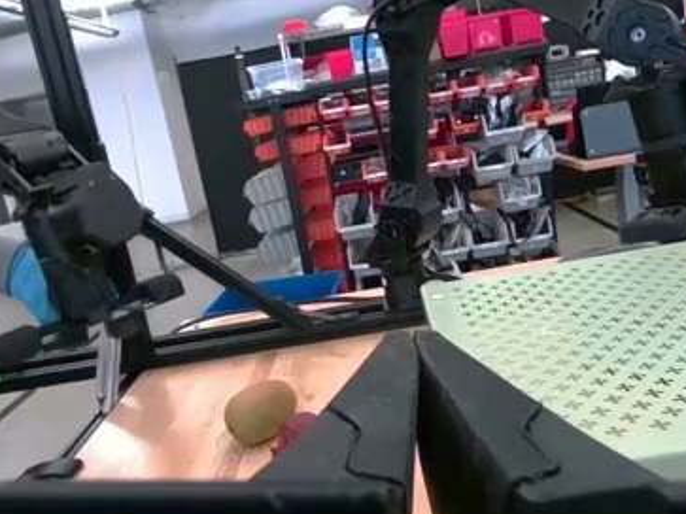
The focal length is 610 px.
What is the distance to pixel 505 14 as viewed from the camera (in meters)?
2.24

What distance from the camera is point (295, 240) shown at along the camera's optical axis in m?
2.84

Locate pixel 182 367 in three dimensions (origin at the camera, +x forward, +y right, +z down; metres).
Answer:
(0.788, -0.207, 0.143)

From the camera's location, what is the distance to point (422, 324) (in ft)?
2.55

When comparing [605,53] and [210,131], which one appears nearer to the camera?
[605,53]

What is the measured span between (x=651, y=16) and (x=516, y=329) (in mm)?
376

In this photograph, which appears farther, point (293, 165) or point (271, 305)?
point (293, 165)

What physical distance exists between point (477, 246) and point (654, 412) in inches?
85.34

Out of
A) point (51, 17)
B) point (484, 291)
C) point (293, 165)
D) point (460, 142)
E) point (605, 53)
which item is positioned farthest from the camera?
point (293, 165)

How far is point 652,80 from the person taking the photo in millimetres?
556

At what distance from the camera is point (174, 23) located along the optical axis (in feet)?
16.68

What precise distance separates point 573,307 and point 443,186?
6.861 ft

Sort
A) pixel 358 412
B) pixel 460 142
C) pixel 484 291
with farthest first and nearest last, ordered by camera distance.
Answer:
pixel 460 142 > pixel 484 291 > pixel 358 412

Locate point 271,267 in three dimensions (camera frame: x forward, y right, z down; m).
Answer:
(3.103, -0.365, 0.053)

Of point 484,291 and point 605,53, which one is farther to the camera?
point 605,53

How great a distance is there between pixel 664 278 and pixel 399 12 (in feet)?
1.41

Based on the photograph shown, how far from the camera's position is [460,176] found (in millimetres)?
2386

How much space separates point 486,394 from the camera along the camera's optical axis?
0.08 meters

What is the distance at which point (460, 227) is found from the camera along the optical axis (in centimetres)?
240.3

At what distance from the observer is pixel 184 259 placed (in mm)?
766

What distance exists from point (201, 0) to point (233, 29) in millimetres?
349

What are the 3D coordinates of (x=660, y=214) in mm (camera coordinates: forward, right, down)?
(567, 298, -40)

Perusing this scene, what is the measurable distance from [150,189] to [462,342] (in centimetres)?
520.2
